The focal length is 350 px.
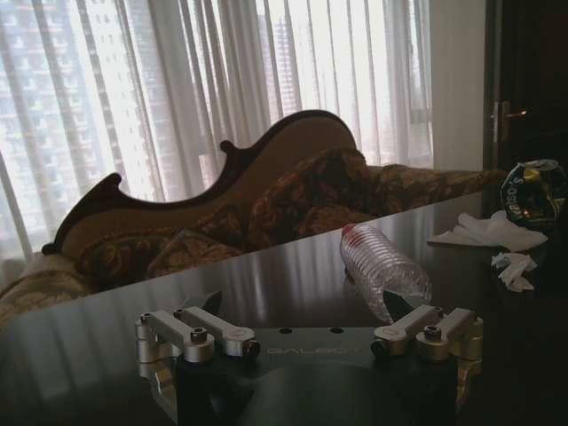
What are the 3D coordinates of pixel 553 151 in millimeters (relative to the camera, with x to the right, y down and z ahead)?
(1719, -417, 2219)

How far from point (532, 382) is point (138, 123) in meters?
2.27

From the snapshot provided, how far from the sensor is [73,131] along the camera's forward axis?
1.98m

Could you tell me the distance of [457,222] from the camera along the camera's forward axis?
0.62 m

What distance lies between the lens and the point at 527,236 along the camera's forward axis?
473mm

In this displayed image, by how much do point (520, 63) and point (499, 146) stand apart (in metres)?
0.48

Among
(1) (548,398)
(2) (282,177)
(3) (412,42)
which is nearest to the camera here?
(1) (548,398)

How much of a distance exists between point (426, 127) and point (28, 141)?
118.42 inches

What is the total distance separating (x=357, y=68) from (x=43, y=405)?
2915 mm

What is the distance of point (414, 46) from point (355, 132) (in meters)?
0.96

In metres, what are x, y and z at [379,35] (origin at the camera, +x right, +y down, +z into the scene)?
(0.764, -1.460, 2.812)

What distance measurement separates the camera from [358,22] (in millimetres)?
2709

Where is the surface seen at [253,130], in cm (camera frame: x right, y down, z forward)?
(-22.2, -60.4, 246.9)

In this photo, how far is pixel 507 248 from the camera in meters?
0.48

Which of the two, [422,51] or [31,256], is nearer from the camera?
[31,256]

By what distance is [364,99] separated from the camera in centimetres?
283.1

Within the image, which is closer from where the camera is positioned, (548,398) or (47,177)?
(548,398)

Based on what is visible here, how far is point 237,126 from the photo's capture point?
2.41 metres

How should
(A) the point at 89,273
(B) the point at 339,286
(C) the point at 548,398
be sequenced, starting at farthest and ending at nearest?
1. (A) the point at 89,273
2. (B) the point at 339,286
3. (C) the point at 548,398

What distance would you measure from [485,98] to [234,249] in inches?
71.49

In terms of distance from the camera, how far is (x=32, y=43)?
6.028 ft

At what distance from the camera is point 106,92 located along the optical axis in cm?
202.1

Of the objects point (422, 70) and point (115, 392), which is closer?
point (115, 392)
